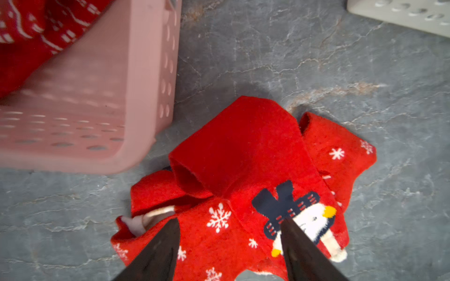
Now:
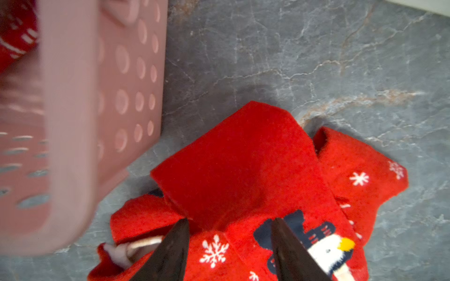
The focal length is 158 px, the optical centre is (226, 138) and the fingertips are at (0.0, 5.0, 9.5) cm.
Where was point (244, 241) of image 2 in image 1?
[244, 208]
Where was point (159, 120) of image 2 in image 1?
[173, 107]
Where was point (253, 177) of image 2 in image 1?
[250, 153]
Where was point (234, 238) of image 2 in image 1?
[235, 206]
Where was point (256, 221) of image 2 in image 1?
[254, 190]
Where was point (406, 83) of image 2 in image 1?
[371, 77]
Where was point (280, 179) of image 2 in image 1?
[272, 154]
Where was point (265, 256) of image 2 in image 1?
[262, 222]
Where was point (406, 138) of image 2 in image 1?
[374, 122]
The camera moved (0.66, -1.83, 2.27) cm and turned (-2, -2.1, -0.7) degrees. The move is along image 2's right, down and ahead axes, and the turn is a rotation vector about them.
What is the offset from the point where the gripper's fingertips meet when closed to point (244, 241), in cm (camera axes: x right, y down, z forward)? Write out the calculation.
Same point in image 1: (244, 208)
Lens distortion: small
Without the rotation = (244, 208) rotated by (2, 2.1, 0.7) degrees = (249, 202)
Shift in y = 202 − 241 = -39 px
Pixels from centre = 202 − 138 = 64 px
Depth = (focal length × move down − pixels from centre × move ahead) / shift = (158 × (-1.83) − 64 × 2.27) / (-39) = (-289.14 − 145.28) / (-39) = -434.42 / (-39) = 11.1 cm
Right of the camera ≈ 1.2 cm
Down from the camera ≈ 6.8 cm
Offset = (right, down, depth) − fingertips = (1.2, 6.8, 11.1) − (0.0, 5.0, 9.5) = (1.2, 1.8, 1.6) cm
Between the fingers? no
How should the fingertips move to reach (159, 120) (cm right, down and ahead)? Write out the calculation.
Same point in image 1: (173, 107)
Lens distortion: small
Without the rotation = (173, 107) rotated by (2, 2.1, 0.7) degrees = (179, 101)
Shift in x = 179 − 159 = 20 px
Pixels from centre = 179 − 226 = -47 px
Depth = (focal length × move right − pixels from centre × move ahead) / shift = (158 × 0.66 − (-47) × 2.27) / 20 = (104.28 − (-106.69)) / 20 = 210.97 / 20 = 10.5 cm
Right of the camera = (x − centre x) × depth / focal length = (159 − 226) × 10.5 / 158 = -4.5 cm
Down from the camera = (y − centre y) × depth / focal length = (120 − 138) × 10.5 / 158 = -1.2 cm
Offset = (right, down, depth) − fingertips = (-4.5, -1.2, 10.5) − (0.0, 5.0, 9.5) = (-4.5, -6.2, 1.0) cm
Between the fingers? no
